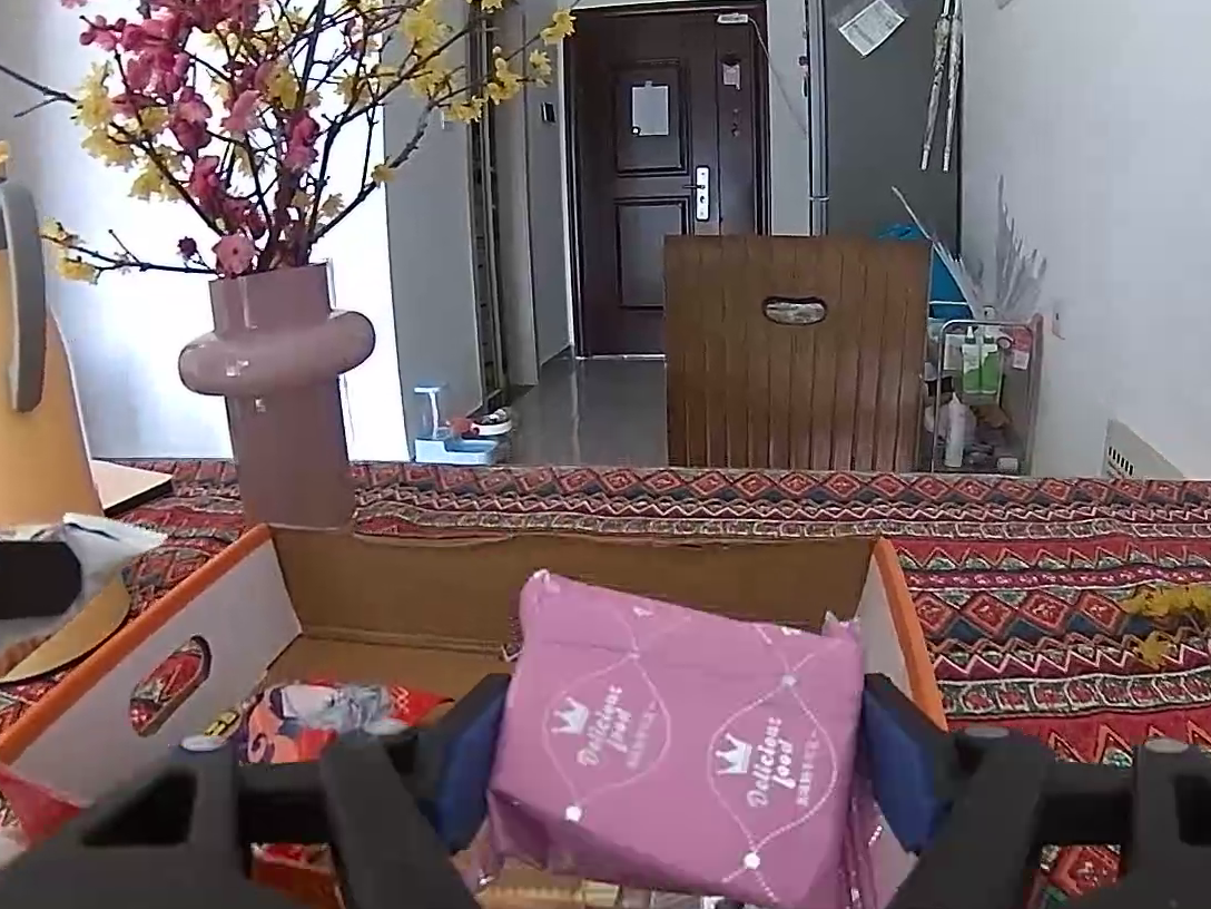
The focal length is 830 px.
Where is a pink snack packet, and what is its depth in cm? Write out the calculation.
Position in the image: (686, 741)
Edges: (504, 716), (851, 772)
Apparent span = √((851 - 504)² + (772 - 716)²) = 351 px
Real span ≈ 5.4 cm
Distance from the camera = focal length · real span / apparent span = 830 · 5.4 / 351 = 12.8 cm
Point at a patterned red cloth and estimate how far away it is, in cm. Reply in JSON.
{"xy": [1187, 696], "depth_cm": 35.5}
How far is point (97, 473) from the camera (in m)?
0.701
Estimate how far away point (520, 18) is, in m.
3.616
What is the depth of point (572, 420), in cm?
360.5
